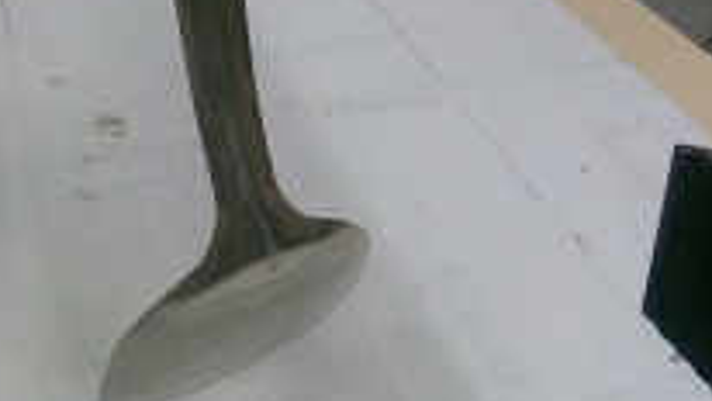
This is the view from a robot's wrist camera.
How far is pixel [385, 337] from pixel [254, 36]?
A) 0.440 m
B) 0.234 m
B
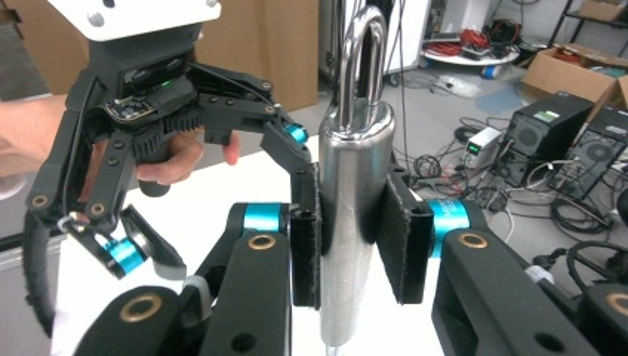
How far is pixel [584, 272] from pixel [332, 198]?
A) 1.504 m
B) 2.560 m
A
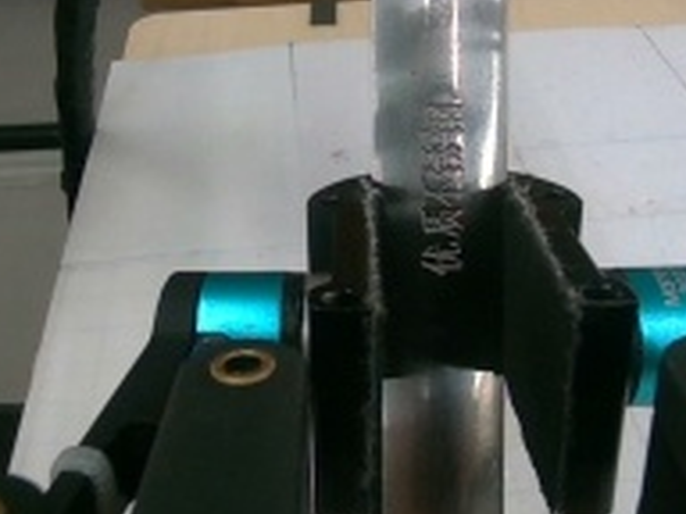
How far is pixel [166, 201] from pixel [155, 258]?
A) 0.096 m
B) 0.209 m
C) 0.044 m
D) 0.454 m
C
